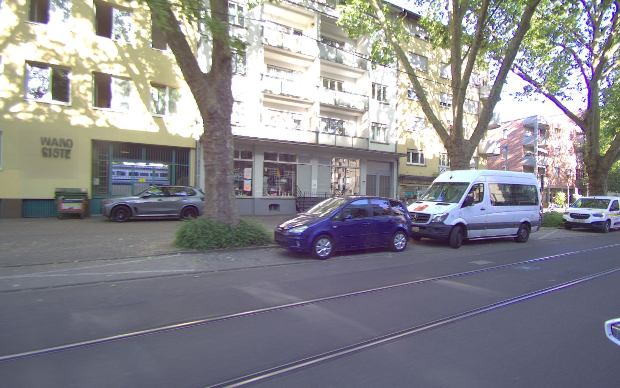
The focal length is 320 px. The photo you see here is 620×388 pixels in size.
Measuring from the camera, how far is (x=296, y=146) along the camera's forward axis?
22.2m

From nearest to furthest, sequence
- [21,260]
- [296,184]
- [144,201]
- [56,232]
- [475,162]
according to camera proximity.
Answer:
[21,260] < [56,232] < [144,201] < [296,184] < [475,162]

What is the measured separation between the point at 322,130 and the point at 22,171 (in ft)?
59.6

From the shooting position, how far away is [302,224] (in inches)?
315

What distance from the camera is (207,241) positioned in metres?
8.76

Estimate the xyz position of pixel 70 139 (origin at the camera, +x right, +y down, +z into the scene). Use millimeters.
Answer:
(-12301, -2785, 16183)

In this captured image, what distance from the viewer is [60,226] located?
12.1 m

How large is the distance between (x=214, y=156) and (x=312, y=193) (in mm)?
14111

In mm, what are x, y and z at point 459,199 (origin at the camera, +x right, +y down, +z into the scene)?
(4860, 103, 10487)

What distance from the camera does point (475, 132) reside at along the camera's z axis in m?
15.3

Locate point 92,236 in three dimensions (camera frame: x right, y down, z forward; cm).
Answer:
(-690, 121, 997)

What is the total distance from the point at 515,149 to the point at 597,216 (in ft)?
130

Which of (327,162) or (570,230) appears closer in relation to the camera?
(570,230)

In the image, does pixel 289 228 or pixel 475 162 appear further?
pixel 475 162

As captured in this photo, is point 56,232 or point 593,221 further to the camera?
point 593,221

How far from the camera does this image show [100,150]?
20770 mm

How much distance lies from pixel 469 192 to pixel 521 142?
48.1m

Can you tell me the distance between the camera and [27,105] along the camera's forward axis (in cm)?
1535

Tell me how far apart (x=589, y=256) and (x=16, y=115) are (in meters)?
23.0

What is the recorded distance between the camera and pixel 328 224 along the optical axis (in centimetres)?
810

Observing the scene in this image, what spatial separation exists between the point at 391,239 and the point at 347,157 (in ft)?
51.3

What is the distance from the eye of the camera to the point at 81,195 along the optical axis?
1550 centimetres

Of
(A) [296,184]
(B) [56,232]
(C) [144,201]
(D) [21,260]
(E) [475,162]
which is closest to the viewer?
(D) [21,260]
